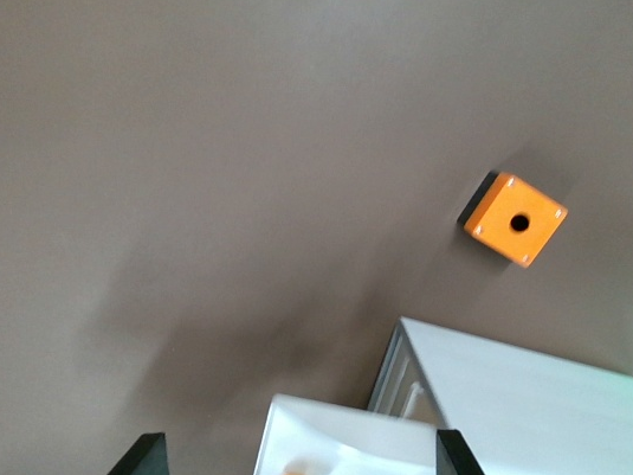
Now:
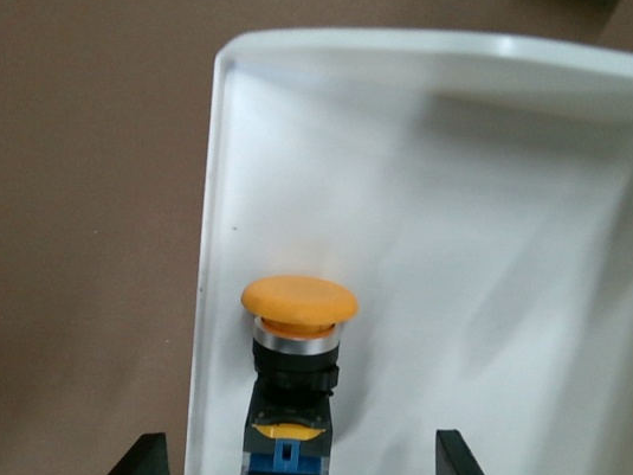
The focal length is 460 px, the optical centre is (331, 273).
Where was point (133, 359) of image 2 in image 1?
[186, 422]
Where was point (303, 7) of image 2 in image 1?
[318, 239]
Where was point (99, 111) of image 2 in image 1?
[185, 283]
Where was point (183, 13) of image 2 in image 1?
[244, 235]
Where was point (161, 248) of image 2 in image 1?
[212, 362]
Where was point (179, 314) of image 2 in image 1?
[218, 400]
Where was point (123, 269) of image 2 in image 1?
[187, 371]
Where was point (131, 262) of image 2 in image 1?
[193, 367]
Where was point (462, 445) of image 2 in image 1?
on the gripper
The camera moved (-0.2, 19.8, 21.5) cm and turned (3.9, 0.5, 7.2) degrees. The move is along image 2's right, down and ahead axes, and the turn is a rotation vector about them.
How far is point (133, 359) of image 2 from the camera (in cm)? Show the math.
Same point in image 1: (186, 422)
Lens distortion: small
Without the rotation = (186, 422) rotated by (-3.9, -0.5, -7.2) degrees = (200, 476)
Shift in y = 476 - 359 = 117 px
Pixels from centre = 476 - 273 = 203 px
Depth = (focal length * move down - pixels from centre * move ahead) / shift = (460 * 19.8 - 203 * 21.5) / 117 = (9108 - 4364.5) / 117 = 4743.5 / 117 = 40.5 cm
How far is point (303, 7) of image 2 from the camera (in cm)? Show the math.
Same point in image 1: (318, 239)
Lens distortion: small
Without the rotation = (318, 239) rotated by (-3.9, -0.5, -7.2) degrees = (312, 272)
Shift in y = 272 - 7 = 265 px
Pixels from centre = 272 - 273 = -1 px
Depth = (focal length * move down - pixels from centre * move ahead) / shift = (460 * 19.8 - (-1) * 21.5) / 265 = (9108 - (-21.5)) / 265 = 9129.5 / 265 = 34.5 cm
